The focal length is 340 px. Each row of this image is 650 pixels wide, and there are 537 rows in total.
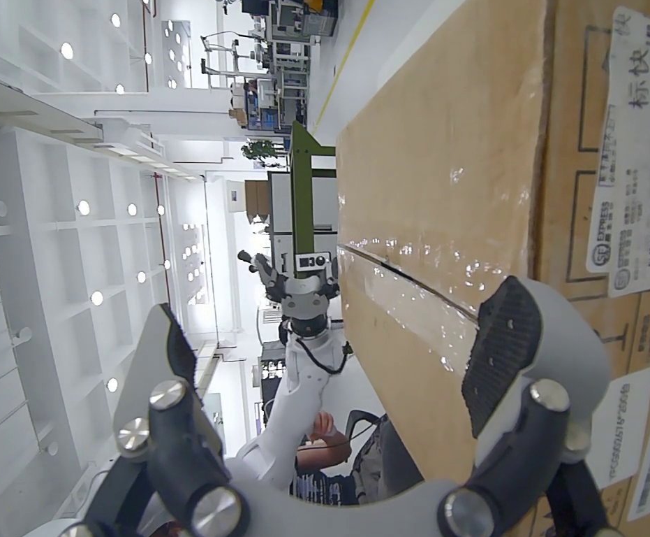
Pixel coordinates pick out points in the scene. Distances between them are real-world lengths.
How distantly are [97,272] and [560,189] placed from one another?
639.6 centimetres

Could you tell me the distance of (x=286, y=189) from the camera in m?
1.849

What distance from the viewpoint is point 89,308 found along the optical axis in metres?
5.107

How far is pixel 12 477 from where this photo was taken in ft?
12.466

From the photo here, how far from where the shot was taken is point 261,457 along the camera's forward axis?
48.1cm

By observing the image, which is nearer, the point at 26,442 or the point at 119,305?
the point at 26,442

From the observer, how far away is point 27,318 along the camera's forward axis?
4233 millimetres

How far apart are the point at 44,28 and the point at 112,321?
4.077m

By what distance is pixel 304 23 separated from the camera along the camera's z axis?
3.791 metres

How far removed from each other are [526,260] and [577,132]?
0.036 metres

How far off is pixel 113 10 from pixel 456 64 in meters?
7.460

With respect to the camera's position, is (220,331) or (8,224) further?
(220,331)

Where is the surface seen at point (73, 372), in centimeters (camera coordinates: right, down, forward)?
(-347.7, 142.7, 469.1)

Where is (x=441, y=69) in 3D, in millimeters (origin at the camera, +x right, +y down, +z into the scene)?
(46, -80, 131)

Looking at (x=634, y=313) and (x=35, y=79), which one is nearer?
(x=634, y=313)

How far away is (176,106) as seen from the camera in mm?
5300

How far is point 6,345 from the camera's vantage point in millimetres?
4009

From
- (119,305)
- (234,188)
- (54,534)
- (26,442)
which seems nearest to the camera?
(54,534)

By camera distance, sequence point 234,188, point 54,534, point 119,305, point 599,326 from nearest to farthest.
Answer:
1. point 599,326
2. point 54,534
3. point 234,188
4. point 119,305

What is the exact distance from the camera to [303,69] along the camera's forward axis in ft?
16.471

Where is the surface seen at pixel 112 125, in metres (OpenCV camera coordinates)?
(-3.078, -2.051, 5.033)

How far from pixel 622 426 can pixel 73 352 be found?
5.979 meters

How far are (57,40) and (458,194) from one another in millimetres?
6248
